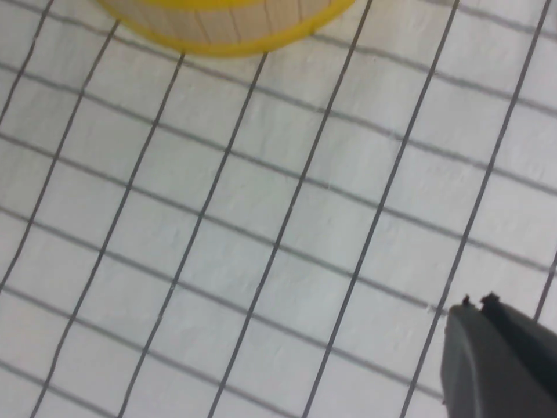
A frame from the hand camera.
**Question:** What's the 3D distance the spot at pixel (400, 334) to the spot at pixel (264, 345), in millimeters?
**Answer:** About 76 mm, straight-line.

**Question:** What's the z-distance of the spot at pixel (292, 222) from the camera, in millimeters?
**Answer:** I'd estimate 307 mm.

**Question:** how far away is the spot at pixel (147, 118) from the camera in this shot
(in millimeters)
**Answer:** That's 329 mm.

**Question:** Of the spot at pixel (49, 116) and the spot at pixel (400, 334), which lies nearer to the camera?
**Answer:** The spot at pixel (400, 334) is closer.

